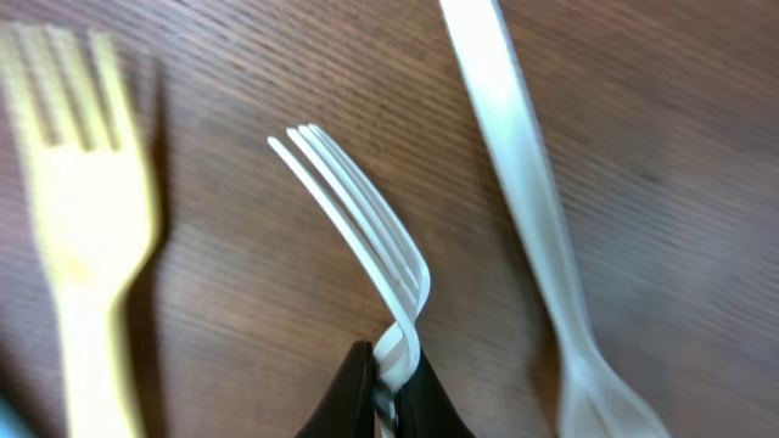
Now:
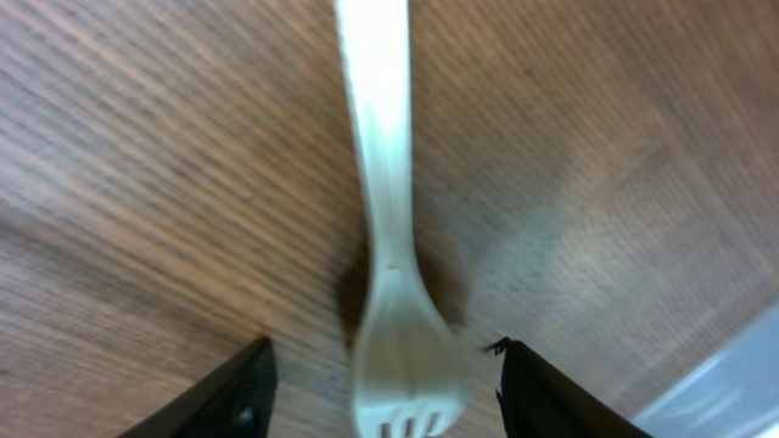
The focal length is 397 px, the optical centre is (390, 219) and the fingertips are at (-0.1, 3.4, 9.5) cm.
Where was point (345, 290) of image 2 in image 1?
[537, 376]
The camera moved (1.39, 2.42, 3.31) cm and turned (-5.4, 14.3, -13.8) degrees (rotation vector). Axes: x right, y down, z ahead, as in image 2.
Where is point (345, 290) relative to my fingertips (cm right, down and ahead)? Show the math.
Match in image 1: (537, 376)
Lens distortion: small
Without the rotation = (537, 376) rotated by (5.4, -14.3, 13.8) degrees = (396, 345)
Shift in y = 345 − 290 = 55 px
Pixels from centre = 345 − 219 = 126 px
Depth = (focal length × move down − pixels from centre × move ahead) / shift = (397 × 2.42 − 126 × 3.31) / 55 = (960.74 − 417.06) / 55 = 543.68 / 55 = 9.9 cm
Right of the camera = (x − centre x) × depth / focal length = (345 − 390) × 9.9 / 397 = -1.1 cm
Down from the camera = (y − centre y) × depth / focal length = (290 − 219) × 9.9 / 397 = 1.8 cm
Offset = (right, down, depth) − fingertips = (-1.1, 1.8, 9.9) − (-0.1, 3.4, 9.5) = (-1.0, -1.6, 0.4) cm
Between the fingers? maybe
